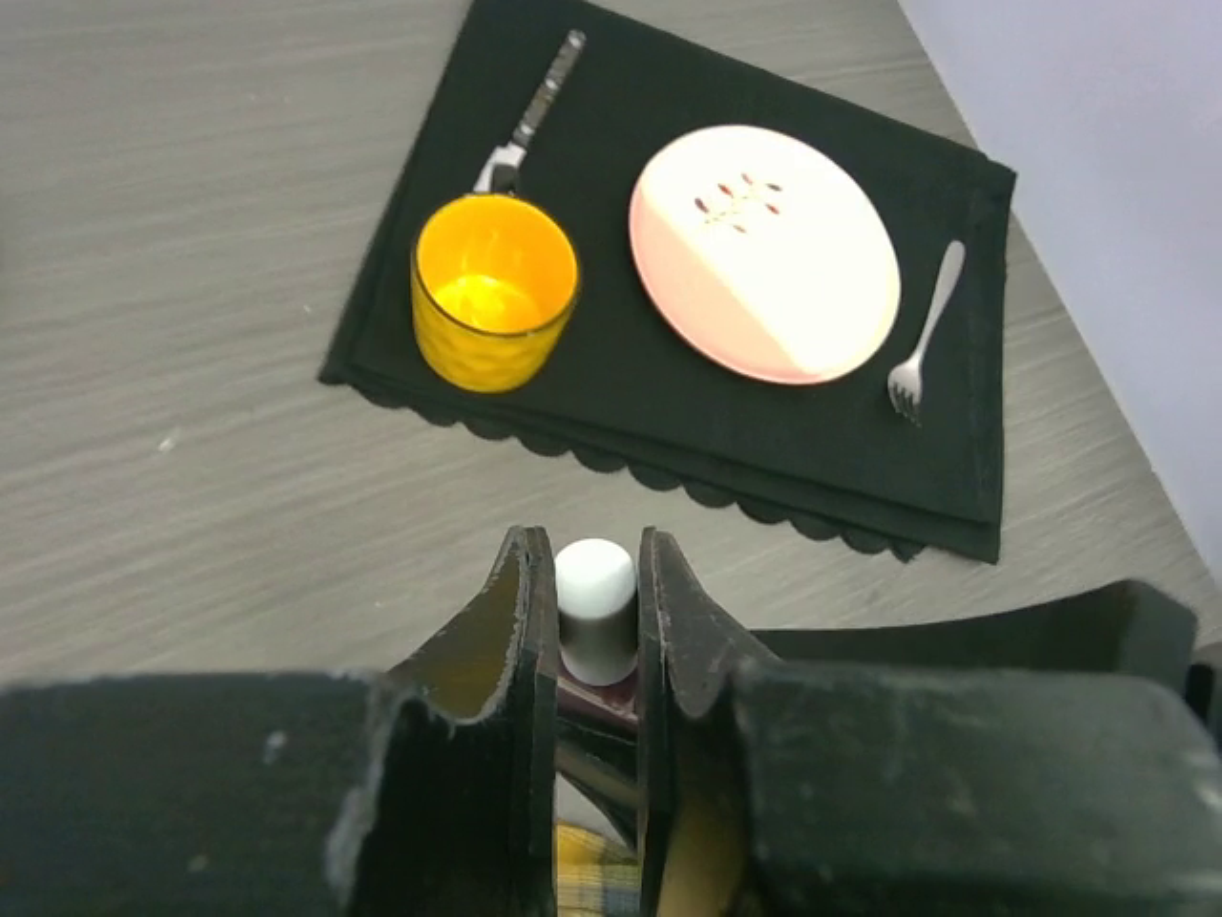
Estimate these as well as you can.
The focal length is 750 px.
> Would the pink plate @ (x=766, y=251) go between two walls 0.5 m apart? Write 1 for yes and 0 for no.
1
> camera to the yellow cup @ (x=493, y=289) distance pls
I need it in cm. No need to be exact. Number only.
47
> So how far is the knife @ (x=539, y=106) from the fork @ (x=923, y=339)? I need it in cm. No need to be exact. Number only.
33
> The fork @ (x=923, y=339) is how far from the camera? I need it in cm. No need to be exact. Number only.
56
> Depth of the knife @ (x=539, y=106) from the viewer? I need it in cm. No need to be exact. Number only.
53
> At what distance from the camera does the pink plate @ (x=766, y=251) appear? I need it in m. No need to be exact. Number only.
0.54
